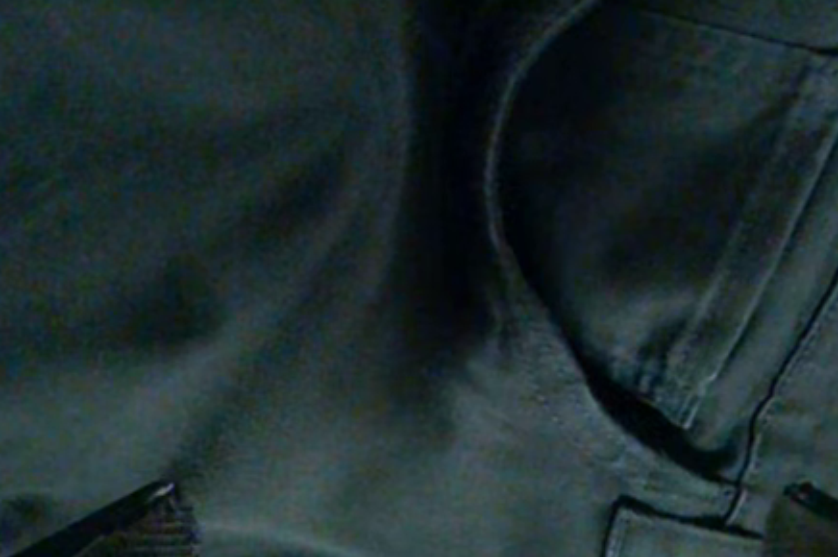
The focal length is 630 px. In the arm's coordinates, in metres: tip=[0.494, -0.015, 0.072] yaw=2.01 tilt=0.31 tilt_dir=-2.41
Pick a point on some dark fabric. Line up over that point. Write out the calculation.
Dark fabric: at (464, 250)
Spot straight below the gripper: (496, 417)
Gap right in the picture ≈ -0.008 m
Gap up in the picture ≈ 0.037 m
Picture right, in the arm's axes = (cos(yaw), sin(yaw)) = (cos(2.01), sin(2.01)) = (-0.425, 0.905)
Picture up, in the arm's axes = (-sin(yaw), cos(yaw)) = (-0.905, -0.425)
Move = gap right × picture right + gap up × picture up = -0.008 × (-0.425, 0.905) + 0.037 × (-0.905, -0.425) = (-0.030, -0.023) m
Goal = tip + move = (0.494, -0.015) + (-0.030, -0.023) = (0.464, -0.038) m
Distance to move = √((-0.030)² + (-0.023)²) = 0.038 m
Lined up before moving (within 0.02 m)? 0.038 ≥ 0.02, so no
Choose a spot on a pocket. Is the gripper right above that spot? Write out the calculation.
Pocket: at (677, 125)
Spot straight below the gripper: (496, 417)
Gap right in the picture ≈ 0.036 m
Gap up in the picture ≈ 0.064 m
Picture right, in the arm's axes = (cos(yaw), sin(yaw)) = (cos(2.01), sin(2.01)) = (-0.425, 0.905)
Picture up, in the arm's axes = (-sin(yaw), cos(yaw)) = (-0.905, -0.425)
Move = gap right × picture right + gap up × picture up = 0.036 × (-0.425, 0.905) + 0.064 × (-0.905, -0.425) = (-0.073, 0.005) m
Goal = tip + move = (0.494, -0.015) + (-0.073, 0.005) = (0.421, -0.010) m
Distance to move = √((-0.073)² + 0.005²) = 0.073 m
Lined up (within 0.02 m)? 0.073 ≥ 0.02, so no
